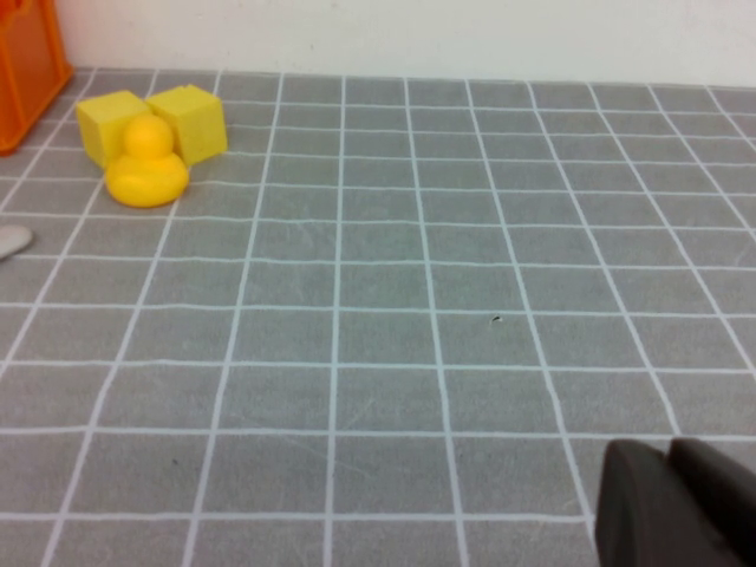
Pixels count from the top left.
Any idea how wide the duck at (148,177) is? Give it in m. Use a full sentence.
The real width of the duck at (148,177) is roughly 0.04 metres.
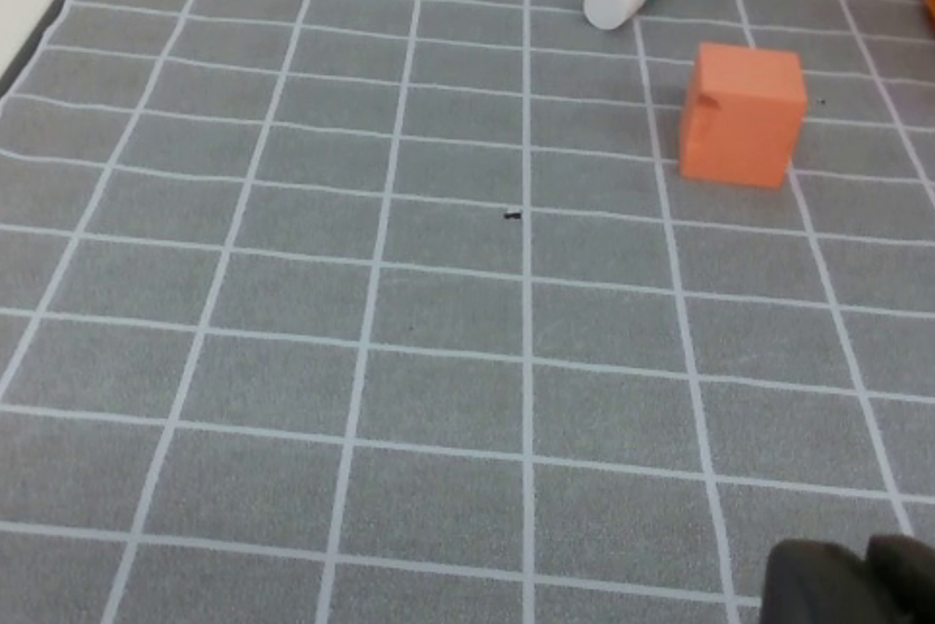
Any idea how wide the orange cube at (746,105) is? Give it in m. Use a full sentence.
The real width of the orange cube at (746,105) is roughly 0.04 metres.
